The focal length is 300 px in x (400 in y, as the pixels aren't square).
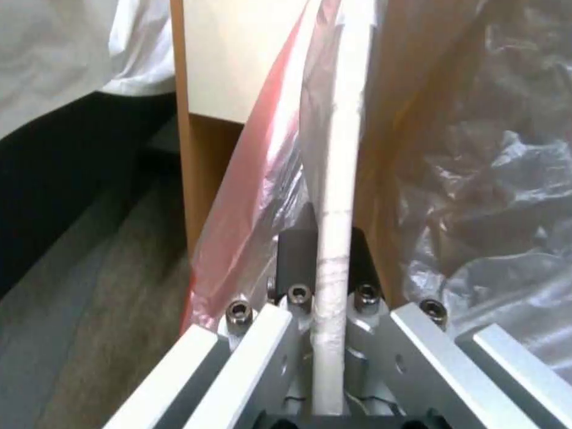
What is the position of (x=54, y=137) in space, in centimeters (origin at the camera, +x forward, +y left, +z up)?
(27.7, 21.7, 5.4)

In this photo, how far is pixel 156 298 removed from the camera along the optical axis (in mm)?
516

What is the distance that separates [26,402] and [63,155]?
237mm

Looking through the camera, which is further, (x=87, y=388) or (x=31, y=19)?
(x=87, y=388)

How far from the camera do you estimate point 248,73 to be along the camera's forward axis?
32.3cm

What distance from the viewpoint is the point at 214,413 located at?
0.218 ft

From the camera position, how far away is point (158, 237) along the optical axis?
60.6cm

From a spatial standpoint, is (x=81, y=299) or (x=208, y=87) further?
(x=81, y=299)

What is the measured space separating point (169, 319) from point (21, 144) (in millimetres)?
303

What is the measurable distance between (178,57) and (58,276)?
278mm

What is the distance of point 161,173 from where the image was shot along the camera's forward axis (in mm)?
738

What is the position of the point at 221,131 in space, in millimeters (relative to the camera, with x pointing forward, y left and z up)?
(476, 103, 99)

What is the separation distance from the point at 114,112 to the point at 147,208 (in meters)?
0.32

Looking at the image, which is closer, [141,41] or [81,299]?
[141,41]

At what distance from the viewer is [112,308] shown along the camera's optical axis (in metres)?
0.49

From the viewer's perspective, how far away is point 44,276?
369 mm

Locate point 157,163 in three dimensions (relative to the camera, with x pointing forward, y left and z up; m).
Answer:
(0.728, 0.313, 0.093)

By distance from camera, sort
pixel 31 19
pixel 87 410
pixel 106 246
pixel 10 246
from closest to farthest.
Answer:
pixel 31 19, pixel 10 246, pixel 87 410, pixel 106 246

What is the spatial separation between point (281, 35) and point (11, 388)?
0.41 metres

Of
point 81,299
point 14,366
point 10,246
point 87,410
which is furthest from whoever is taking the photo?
point 81,299

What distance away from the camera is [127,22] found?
1.105 ft

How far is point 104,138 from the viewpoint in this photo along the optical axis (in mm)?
356

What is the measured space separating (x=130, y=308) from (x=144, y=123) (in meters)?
0.23
